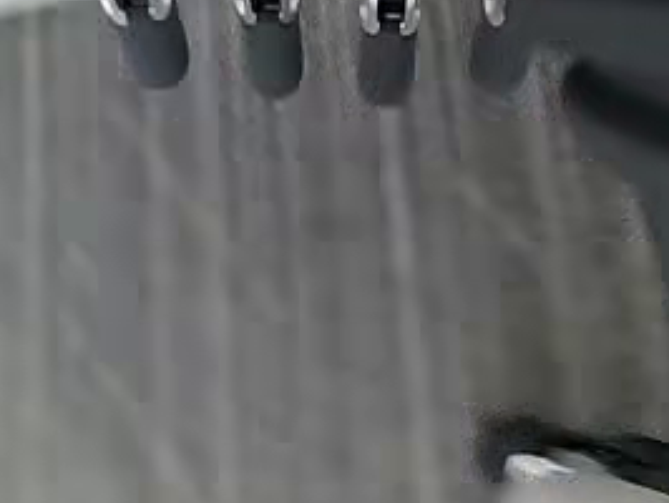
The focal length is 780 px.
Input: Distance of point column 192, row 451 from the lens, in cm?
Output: 61
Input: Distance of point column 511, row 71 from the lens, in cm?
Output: 16
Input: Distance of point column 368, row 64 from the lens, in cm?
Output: 18
